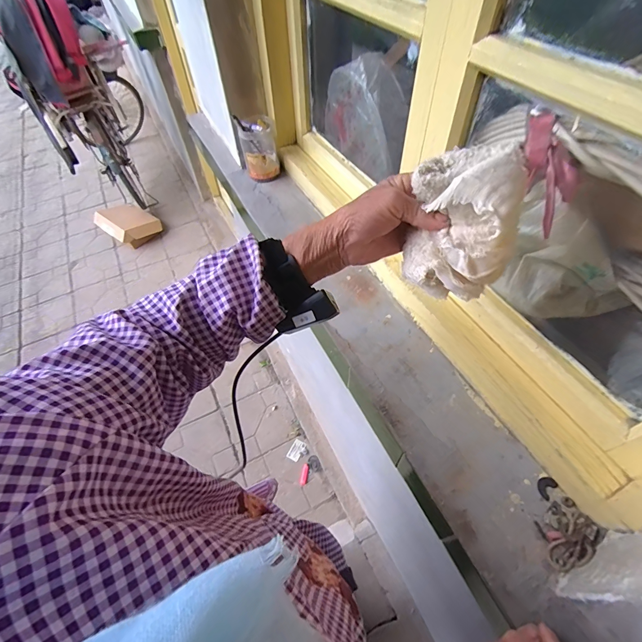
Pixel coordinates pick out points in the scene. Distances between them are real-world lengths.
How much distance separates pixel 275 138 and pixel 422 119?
0.479m

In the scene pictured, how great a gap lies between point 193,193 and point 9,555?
2836mm

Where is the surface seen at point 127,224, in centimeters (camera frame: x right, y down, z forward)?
(-127.2, -63.7, 227.8)

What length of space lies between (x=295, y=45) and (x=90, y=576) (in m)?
0.912

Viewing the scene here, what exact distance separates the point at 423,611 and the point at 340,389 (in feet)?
2.494

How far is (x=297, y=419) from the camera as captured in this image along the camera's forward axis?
155.0 cm

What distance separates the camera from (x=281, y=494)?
55.05 inches

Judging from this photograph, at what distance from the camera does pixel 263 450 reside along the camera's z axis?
152.8 cm

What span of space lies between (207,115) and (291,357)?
3.198 ft

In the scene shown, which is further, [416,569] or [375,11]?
[416,569]

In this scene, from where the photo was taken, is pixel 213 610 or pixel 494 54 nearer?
pixel 213 610

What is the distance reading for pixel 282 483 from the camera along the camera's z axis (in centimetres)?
141.9

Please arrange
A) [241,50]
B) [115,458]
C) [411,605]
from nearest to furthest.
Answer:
1. [115,458]
2. [241,50]
3. [411,605]

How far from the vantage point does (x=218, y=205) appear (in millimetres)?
2520

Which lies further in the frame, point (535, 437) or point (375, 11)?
point (375, 11)

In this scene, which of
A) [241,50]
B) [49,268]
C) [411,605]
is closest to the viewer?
[241,50]

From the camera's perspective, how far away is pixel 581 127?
1.075 feet

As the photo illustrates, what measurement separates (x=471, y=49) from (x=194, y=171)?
7.998ft

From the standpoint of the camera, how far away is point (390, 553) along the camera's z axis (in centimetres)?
120.1

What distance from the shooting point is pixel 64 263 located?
218.5 centimetres

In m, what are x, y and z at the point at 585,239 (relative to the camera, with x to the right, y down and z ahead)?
(0.310, -0.096, 0.407)

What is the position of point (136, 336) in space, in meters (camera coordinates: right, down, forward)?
(-0.169, 0.015, 0.318)

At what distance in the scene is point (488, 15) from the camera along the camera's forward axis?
34.5 centimetres
